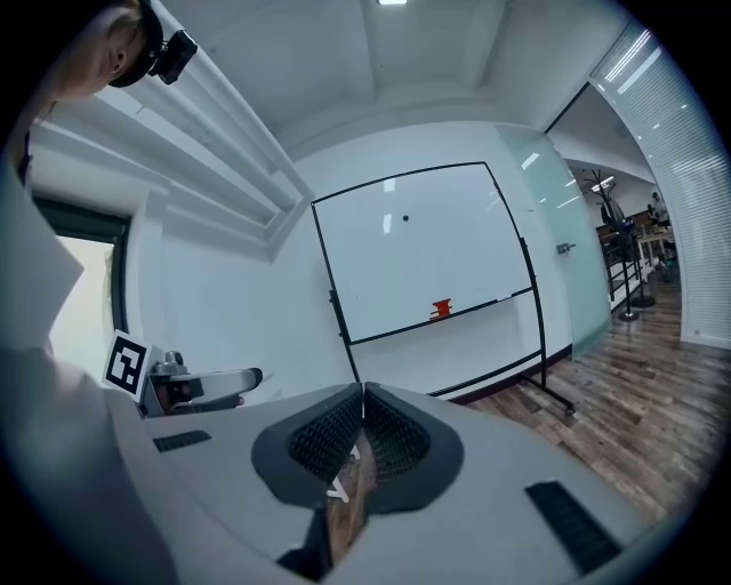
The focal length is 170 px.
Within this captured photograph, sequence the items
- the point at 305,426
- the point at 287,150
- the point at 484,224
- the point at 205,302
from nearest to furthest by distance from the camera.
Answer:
the point at 305,426, the point at 205,302, the point at 484,224, the point at 287,150

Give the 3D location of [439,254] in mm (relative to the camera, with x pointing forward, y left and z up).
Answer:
(903, -405, 232)

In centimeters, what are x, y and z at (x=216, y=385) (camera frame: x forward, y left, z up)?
(14.0, 16.2, -9.7)

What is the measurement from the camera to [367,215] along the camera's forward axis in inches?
37.30

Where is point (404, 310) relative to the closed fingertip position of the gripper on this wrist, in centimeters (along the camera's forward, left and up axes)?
(81.6, -21.7, -2.4)

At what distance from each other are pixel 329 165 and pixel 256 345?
1.58m

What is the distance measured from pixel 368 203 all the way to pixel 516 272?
3.242 feet

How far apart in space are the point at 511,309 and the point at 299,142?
2.69 meters

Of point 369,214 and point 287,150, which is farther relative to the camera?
point 287,150

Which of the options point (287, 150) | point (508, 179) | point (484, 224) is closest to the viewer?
point (484, 224)

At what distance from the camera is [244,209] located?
3.703 ft

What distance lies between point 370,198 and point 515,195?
1319mm

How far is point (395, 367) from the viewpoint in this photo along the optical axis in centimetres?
123.2

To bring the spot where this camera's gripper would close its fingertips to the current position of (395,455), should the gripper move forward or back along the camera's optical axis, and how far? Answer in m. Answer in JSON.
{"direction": "back", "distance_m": 0.041}

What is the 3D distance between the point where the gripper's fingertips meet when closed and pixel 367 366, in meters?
1.25

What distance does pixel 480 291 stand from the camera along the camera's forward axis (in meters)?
0.88

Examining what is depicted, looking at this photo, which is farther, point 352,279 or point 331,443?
point 352,279

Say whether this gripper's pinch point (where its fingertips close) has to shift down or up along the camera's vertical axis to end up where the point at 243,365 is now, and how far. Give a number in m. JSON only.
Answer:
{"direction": "down", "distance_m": 0.344}

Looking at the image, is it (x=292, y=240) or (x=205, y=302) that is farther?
(x=292, y=240)

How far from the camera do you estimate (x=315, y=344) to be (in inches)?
51.61

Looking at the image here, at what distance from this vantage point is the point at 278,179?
1398 millimetres

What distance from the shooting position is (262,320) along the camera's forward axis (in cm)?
110.9

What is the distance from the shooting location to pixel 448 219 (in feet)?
2.94

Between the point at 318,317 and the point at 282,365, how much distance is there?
0.46 meters

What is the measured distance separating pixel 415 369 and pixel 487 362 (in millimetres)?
586

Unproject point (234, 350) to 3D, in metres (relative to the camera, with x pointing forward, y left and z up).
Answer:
(0.808, 0.733, -0.303)

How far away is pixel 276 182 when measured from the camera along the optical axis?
139.8cm
